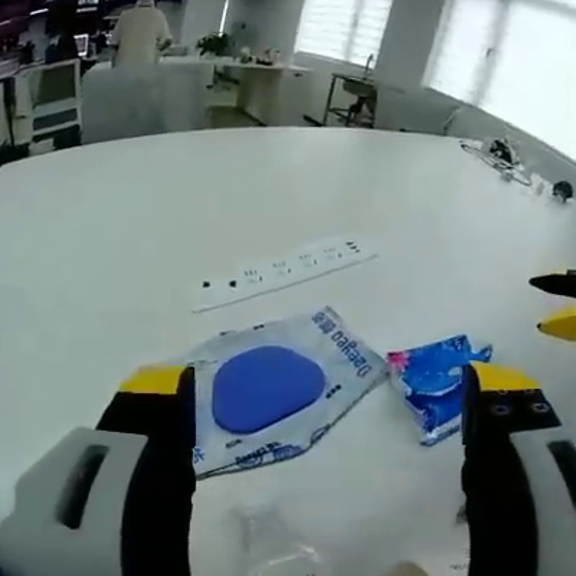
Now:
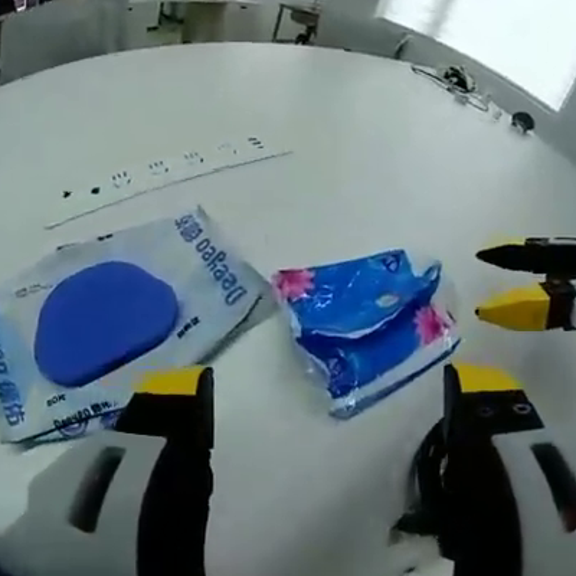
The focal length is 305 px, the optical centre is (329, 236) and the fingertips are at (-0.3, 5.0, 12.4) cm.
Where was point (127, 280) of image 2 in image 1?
[283, 359]
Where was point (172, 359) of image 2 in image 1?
[323, 412]
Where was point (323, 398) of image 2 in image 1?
[417, 434]
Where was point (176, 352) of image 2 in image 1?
[325, 408]
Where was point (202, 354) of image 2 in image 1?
[344, 409]
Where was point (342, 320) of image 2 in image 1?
[430, 384]
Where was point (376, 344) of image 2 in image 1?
[450, 399]
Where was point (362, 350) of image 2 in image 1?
[442, 403]
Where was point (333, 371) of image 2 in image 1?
[424, 416]
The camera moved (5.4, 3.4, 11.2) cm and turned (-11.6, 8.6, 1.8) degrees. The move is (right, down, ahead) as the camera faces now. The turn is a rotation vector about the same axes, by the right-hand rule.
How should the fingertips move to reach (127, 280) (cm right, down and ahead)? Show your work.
Same point in image 1: (283, 359)
Lens distortion: too large to triangulate
Estimated depth: about 17.0 cm
Right of the camera: about -13.5 cm
Down from the camera: about 2.9 cm
Offset = (right, down, depth) - fingertips = (-13.5, 2.9, 17.0) - (-0.3, 5.0, 12.4) = (-13.2, -2.1, 4.6) cm
If I closed now, would that point be between the fingertips? no
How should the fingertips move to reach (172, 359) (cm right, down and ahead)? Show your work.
Same point in image 1: (323, 412)
Lens distortion: too large to triangulate
Estimated depth: about 15.2 cm
Right of the camera: about -9.3 cm
Down from the camera: about 7.3 cm
Offset = (right, down, depth) - fingertips = (-9.3, 7.3, 15.2) - (-0.3, 5.0, 12.4) = (-9.0, 2.3, 2.8) cm
If I closed now, would that point be between the fingertips? no
